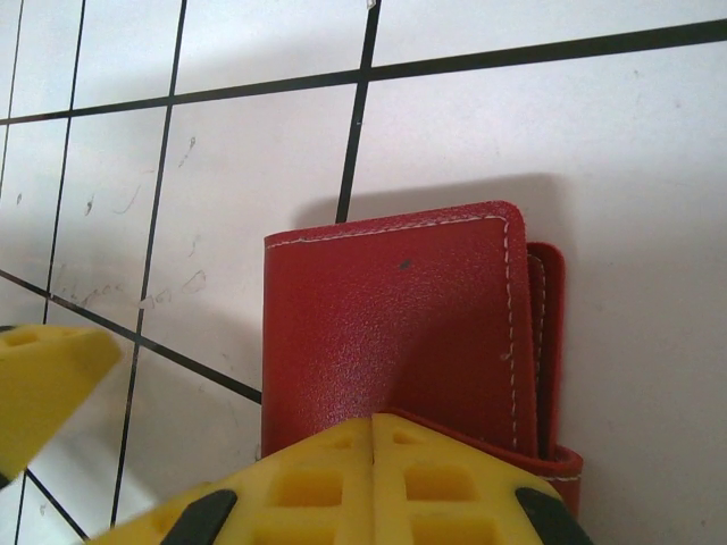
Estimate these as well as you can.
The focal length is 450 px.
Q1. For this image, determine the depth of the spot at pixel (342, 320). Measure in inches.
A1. Maybe 4.2 in.

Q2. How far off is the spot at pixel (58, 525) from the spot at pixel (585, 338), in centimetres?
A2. Approximately 26.5 cm.

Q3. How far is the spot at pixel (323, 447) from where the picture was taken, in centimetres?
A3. Maybe 7.7 cm.

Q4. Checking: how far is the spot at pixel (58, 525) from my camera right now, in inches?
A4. It's about 8.8 in away.

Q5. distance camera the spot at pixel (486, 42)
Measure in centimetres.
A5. That's 10.4 cm.

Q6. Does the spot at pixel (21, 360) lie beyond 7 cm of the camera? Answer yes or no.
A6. yes

